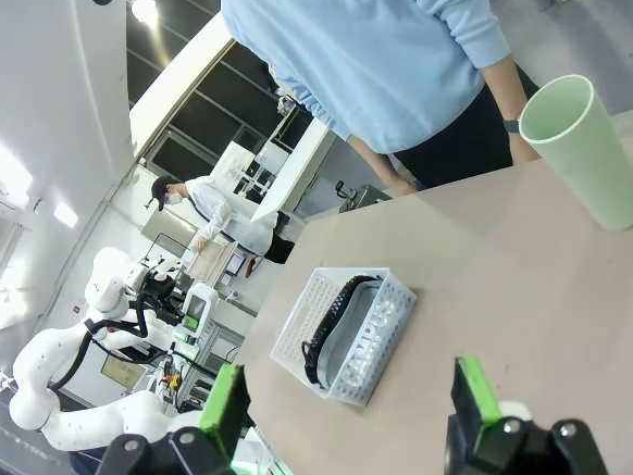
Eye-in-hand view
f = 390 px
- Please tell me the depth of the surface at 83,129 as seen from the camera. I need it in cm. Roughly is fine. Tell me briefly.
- Approximately 318 centimetres.
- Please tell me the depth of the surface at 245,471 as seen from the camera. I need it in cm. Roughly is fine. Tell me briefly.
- Approximately 92 centimetres.
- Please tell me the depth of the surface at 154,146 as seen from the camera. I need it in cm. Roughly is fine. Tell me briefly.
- Approximately 534 centimetres.
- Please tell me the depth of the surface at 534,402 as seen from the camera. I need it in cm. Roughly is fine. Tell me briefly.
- Approximately 32 centimetres.
